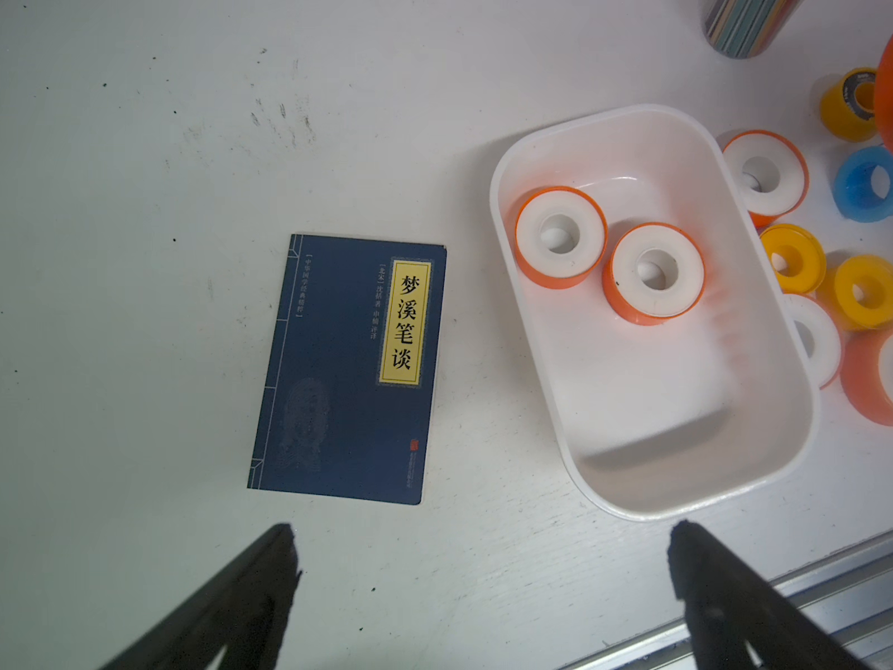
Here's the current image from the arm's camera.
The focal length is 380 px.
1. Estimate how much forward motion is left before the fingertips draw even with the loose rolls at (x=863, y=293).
Close to 22 centimetres.
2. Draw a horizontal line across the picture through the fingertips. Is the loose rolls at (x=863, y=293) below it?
No.
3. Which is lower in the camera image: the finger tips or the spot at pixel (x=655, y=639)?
The spot at pixel (x=655, y=639) is lower in the camera image.
